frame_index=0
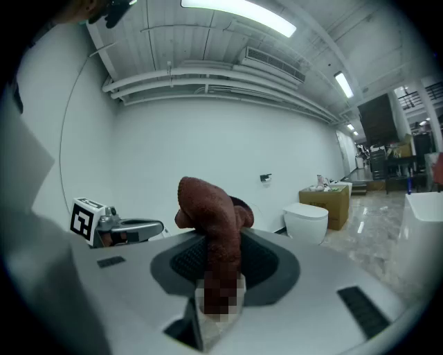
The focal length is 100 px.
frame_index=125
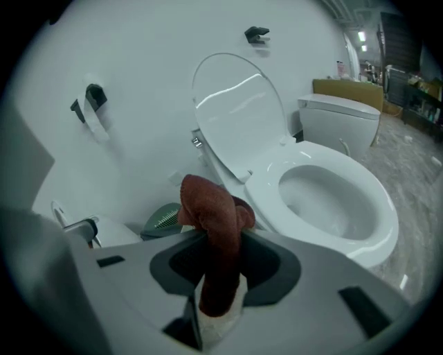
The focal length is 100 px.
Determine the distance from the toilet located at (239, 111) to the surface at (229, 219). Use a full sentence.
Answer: In the real scene, the toilet located at (239, 111) and the surface at (229, 219) are separated by 0.36 m, point to point.
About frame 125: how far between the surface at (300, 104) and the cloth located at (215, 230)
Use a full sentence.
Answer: The distance from the surface at (300, 104) to the cloth located at (215, 230) is 1.12 m.
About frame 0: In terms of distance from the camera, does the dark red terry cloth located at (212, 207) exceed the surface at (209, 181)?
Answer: Nope.
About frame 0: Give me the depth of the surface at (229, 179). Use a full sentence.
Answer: The depth of the surface at (229, 179) is 1.48 m.
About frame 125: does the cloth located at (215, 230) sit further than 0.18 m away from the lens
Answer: Nope.
